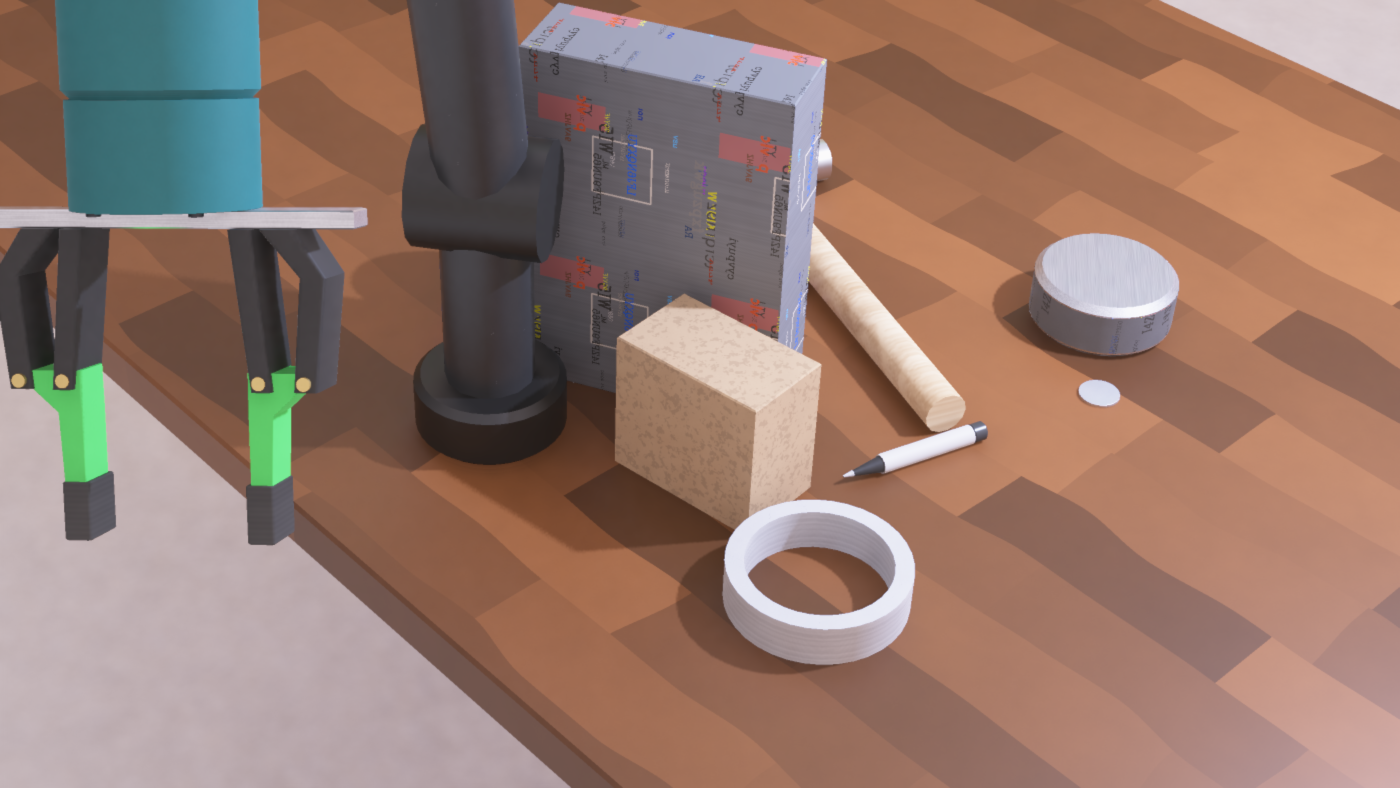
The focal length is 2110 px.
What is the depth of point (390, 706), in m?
2.002
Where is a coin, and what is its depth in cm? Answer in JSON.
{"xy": [1099, 393], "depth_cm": 120.5}
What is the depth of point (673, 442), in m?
1.103
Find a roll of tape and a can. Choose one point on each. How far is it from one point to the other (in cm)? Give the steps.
Roll of tape: at (809, 629), depth: about 101.5 cm
Can: at (1103, 294), depth: about 122.5 cm
Difference across the image: about 25.0 cm
Depth difference = 122.5 - 101.5 = 21.0 cm
Total distance = sqrt(difference across the image^2 + depth difference^2) = sqrt(25.0^2 + 21.0^2) = 32.6 cm
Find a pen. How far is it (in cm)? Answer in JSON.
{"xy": [923, 449], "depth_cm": 114.8}
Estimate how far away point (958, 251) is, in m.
1.318
